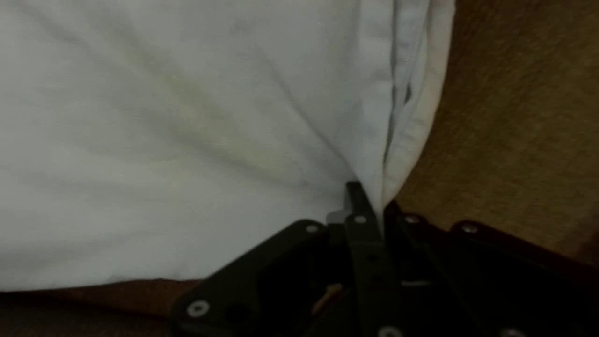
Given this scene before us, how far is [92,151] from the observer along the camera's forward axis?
164mm

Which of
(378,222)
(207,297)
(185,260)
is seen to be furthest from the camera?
(185,260)

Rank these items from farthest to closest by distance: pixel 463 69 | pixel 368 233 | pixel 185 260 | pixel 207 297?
pixel 185 260 > pixel 463 69 > pixel 368 233 > pixel 207 297

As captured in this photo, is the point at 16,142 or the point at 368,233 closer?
the point at 368,233

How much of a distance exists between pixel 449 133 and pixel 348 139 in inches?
2.38

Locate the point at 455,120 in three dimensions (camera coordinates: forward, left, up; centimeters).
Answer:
(17.6, -7.9, 2.5)

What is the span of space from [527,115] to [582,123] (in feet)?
0.111

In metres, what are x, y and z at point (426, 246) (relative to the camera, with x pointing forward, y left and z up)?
(0.103, -0.037, -0.023)

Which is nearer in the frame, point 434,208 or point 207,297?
point 207,297

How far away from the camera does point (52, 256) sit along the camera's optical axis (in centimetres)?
18.3

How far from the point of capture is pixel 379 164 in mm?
146

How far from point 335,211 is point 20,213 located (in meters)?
0.156

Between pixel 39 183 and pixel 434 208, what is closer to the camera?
pixel 39 183

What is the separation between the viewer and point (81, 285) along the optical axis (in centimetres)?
19.2

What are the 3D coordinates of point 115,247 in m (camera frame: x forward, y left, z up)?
(0.183, 0.100, -0.041)

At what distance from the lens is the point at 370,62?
5.79 inches

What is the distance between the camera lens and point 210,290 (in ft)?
0.296

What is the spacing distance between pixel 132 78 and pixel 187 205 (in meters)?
0.066

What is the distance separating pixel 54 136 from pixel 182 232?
7.4 cm

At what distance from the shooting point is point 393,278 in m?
0.089

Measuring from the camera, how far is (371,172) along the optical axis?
147 millimetres

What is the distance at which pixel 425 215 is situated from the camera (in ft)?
0.644

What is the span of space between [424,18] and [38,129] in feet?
0.583
